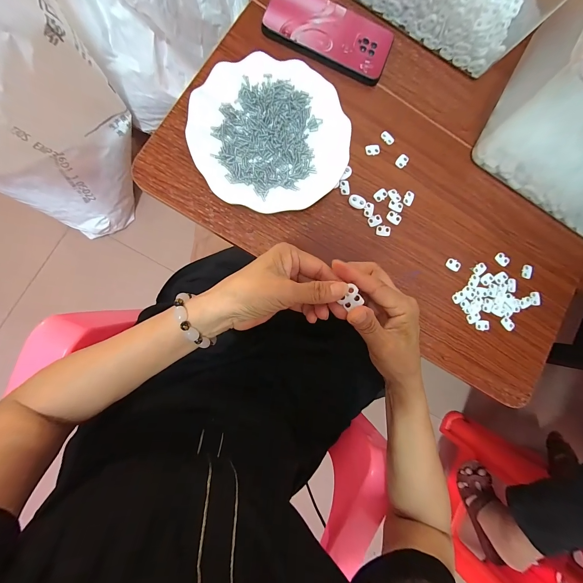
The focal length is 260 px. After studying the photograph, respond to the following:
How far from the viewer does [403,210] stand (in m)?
0.338

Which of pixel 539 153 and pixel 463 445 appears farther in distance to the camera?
pixel 463 445

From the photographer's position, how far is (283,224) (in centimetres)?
31.8

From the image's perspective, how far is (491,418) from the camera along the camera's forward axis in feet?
2.925

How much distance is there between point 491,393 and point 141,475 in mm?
453

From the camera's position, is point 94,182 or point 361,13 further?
point 94,182

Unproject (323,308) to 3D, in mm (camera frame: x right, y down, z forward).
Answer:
(31, 17, 253)

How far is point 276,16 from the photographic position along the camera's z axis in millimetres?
323

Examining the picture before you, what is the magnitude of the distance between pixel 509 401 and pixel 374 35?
516mm

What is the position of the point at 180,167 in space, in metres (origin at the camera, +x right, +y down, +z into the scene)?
(-0.132, -0.148, 0.305)

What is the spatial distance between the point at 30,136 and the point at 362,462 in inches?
33.29

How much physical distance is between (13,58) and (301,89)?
434mm

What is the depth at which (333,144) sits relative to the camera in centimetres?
32.0

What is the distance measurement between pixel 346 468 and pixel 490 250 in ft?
1.214

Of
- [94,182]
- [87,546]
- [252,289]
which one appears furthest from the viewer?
[94,182]

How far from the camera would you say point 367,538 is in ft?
1.097

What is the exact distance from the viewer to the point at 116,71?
0.553m

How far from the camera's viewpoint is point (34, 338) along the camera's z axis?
304 millimetres

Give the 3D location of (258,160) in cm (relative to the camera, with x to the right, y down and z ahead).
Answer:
(-4.0, -15.9, 31.2)

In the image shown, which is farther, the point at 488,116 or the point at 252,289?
the point at 488,116

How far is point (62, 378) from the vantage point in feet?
0.773

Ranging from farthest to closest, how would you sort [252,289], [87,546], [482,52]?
[482,52] → [87,546] → [252,289]

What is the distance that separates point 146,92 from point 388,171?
586 mm
